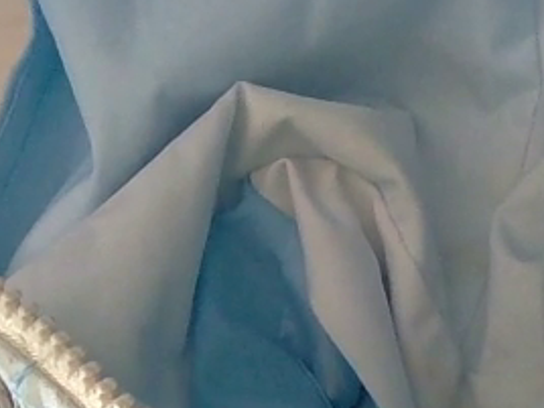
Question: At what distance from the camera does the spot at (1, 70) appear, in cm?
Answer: 30.2 cm.

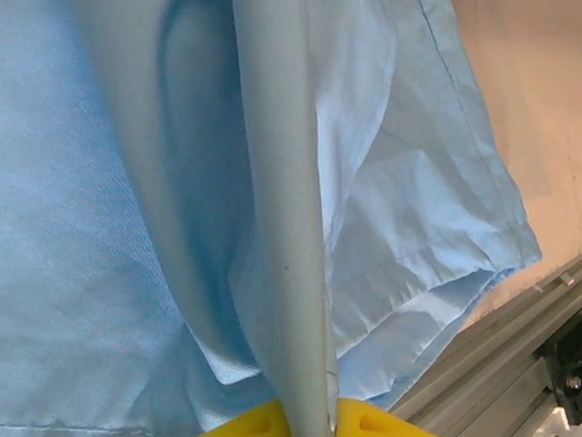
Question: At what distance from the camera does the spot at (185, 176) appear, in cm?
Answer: 14.7 cm.

